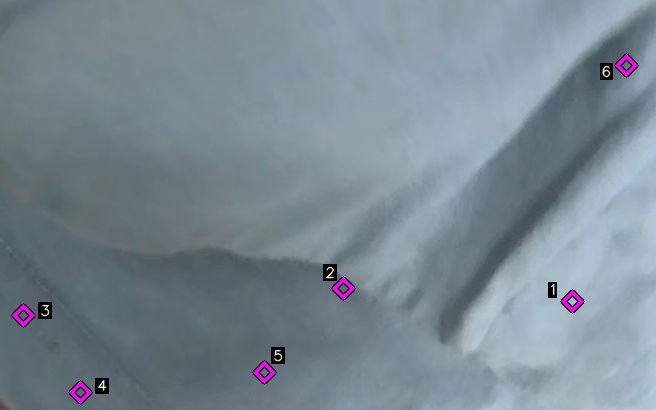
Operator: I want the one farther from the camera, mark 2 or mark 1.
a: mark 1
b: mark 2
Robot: b
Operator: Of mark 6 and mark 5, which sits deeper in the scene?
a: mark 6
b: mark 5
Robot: b
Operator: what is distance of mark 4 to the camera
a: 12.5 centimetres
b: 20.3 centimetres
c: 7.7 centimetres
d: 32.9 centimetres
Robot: a
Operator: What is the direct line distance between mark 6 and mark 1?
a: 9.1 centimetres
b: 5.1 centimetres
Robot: b
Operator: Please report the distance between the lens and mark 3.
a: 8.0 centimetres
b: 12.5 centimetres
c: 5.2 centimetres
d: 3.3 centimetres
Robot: b
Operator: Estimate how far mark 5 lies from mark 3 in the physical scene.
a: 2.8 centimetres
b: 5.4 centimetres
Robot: b
